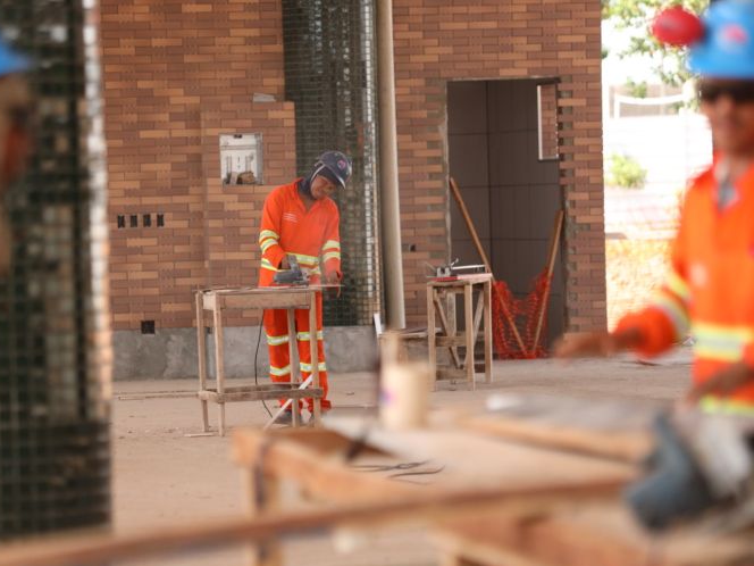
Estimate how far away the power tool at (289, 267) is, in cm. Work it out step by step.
Edges: (273, 278), (308, 278)
Physical size across the line of sight ~ 24.0 cm
Apparent size = 308 - 273 = 35 px
Focal length ~ 3300 px
Distance from the camera = focal length * physical size / apparent size = 3300 * 24.0 / 35 = 2262.9 cm
